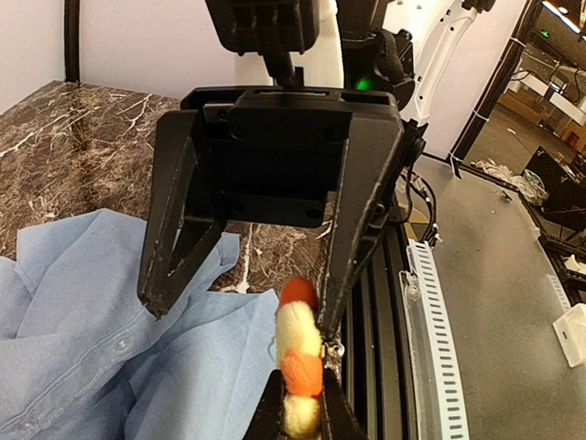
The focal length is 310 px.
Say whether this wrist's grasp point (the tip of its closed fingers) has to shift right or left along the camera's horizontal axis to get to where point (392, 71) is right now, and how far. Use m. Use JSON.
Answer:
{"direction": "right", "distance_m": 0.078}

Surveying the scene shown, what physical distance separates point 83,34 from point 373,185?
0.853 meters

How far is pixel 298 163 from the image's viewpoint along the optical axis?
0.144m

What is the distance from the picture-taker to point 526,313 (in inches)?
15.87

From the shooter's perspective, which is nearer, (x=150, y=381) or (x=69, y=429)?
(x=69, y=429)

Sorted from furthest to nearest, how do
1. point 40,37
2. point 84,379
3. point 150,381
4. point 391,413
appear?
point 40,37 > point 391,413 > point 150,381 > point 84,379

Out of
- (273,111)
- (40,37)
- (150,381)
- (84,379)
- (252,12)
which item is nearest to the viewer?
(252,12)

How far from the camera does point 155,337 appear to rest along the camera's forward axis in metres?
0.190

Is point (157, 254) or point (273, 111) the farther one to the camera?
point (273, 111)

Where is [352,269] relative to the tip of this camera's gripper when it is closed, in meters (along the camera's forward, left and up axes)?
(-0.003, -0.016, 0.039)

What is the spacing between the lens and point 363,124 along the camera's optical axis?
4.22 inches

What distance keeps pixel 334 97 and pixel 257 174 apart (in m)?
0.053

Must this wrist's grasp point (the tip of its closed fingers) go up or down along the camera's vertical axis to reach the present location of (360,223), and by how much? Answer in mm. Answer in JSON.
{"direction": "up", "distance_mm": 53}

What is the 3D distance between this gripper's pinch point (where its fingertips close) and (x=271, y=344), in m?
0.196

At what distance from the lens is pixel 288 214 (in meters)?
0.158

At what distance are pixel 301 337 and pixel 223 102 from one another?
4.33 inches

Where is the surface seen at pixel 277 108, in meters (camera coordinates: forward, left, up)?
(0.119, 0.004, 0.043)

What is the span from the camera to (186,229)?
13.7 cm

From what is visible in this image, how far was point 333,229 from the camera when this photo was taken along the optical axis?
93mm

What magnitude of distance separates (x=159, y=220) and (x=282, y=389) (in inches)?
2.63

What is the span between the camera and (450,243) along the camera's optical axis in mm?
482

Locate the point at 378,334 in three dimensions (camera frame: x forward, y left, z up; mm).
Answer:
(328, -102, -130)

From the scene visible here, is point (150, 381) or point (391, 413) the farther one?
point (391, 413)

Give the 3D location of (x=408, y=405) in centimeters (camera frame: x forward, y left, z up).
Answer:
(26.7, -12.4, -19.2)

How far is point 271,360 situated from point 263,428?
22.5 centimetres

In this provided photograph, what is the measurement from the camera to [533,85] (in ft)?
1.683

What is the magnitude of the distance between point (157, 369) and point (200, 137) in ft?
0.603
